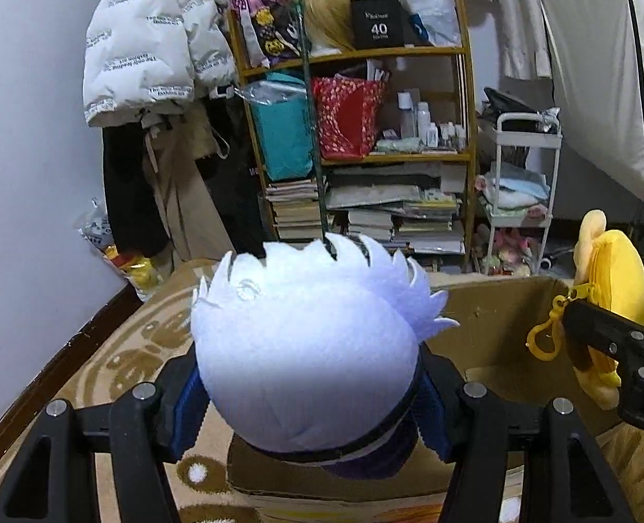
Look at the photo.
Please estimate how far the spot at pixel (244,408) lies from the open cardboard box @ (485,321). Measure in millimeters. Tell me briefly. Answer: Somewhere around 233 mm.
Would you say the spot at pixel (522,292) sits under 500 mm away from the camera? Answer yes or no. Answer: Yes
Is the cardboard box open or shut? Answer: The cardboard box is open.
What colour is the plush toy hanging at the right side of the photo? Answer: Yellow
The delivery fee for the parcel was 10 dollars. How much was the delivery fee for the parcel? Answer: 10 dollars
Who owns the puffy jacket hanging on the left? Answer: Can't tell from the photo
